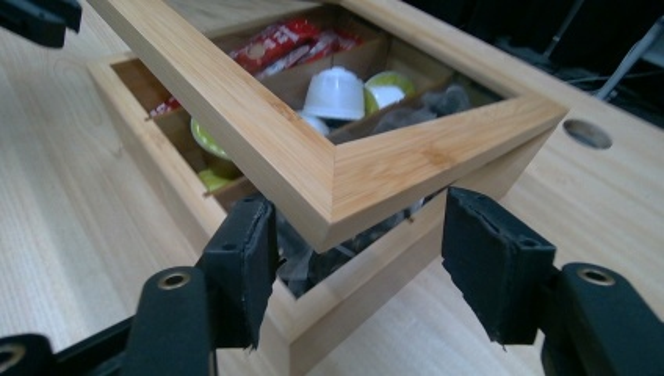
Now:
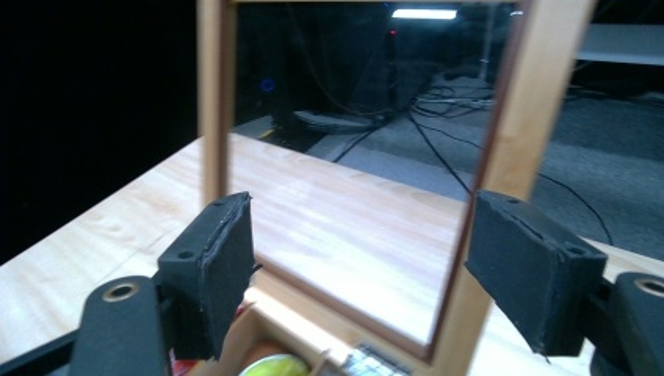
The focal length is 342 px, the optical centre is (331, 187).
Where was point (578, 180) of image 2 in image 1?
hidden
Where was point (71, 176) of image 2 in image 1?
out of view
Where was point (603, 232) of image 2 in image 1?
hidden
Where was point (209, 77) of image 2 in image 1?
out of view
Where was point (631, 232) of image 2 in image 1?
hidden
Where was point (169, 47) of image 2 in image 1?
out of view
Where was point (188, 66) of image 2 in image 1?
out of view
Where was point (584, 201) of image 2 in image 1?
hidden
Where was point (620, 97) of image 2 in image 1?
out of view
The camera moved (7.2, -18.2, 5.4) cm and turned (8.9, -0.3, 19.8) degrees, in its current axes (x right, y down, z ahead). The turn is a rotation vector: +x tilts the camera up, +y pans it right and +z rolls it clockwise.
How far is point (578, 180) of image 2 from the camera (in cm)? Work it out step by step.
Same point in image 1: hidden, so can't triangulate
Depth ~ 128.8 cm
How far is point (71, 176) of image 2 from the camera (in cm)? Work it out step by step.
Same point in image 1: out of view, so can't triangulate
Depth ~ 101.7 cm
